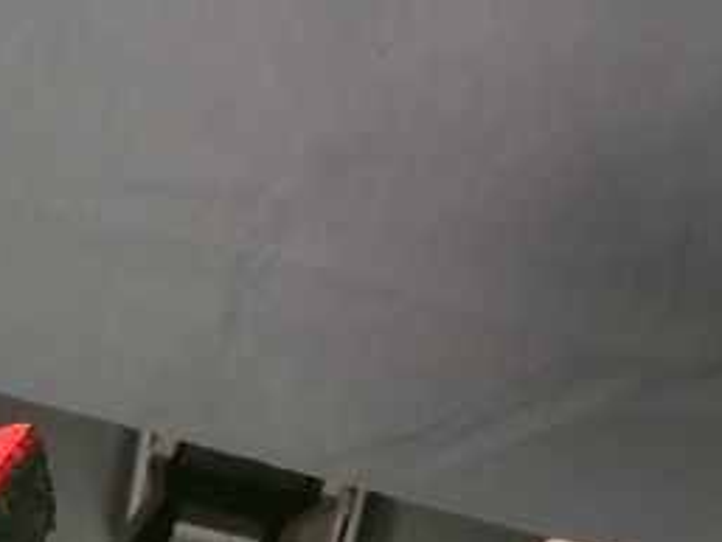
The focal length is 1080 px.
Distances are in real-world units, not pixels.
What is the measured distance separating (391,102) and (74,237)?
0.314 ft

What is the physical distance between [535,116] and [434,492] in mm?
115

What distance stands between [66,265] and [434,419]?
111 mm

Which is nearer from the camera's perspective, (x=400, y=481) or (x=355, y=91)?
(x=355, y=91)

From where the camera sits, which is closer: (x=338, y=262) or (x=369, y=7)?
(x=369, y=7)

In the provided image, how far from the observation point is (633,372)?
0.978 feet

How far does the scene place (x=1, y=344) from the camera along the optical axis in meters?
0.32

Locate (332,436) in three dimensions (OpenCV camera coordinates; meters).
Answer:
(-0.007, 0.047, 0.317)

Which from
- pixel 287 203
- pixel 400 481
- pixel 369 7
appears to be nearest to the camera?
pixel 369 7

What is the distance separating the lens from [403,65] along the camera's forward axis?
277mm

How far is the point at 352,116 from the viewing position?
0.28 meters

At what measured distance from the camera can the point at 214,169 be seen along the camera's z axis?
29.4 cm

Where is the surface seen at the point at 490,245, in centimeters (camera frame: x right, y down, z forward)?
(3.5, -0.7, 29.2)

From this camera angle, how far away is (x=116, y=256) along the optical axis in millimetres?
305

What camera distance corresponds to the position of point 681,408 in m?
0.30

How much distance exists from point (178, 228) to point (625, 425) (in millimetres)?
136

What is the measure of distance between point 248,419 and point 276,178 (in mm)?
72

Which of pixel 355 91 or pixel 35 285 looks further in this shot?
pixel 35 285

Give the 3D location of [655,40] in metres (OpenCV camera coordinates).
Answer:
(0.075, -0.059, 0.265)

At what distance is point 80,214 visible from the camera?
30.3 centimetres

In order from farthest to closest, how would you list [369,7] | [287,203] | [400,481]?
[400,481]
[287,203]
[369,7]

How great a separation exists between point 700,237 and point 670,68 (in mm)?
46

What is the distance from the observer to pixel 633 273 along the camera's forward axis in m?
0.29
